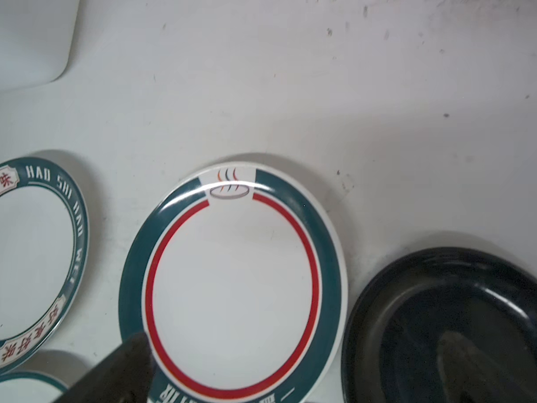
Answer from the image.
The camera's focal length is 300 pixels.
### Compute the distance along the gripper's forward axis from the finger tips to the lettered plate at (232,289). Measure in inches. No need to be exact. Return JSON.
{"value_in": 5}

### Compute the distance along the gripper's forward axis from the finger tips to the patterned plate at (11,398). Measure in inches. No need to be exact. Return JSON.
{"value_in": 3}

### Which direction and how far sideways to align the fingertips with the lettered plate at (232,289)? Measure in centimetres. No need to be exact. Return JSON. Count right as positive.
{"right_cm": -5}

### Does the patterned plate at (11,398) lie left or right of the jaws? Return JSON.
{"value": "left"}

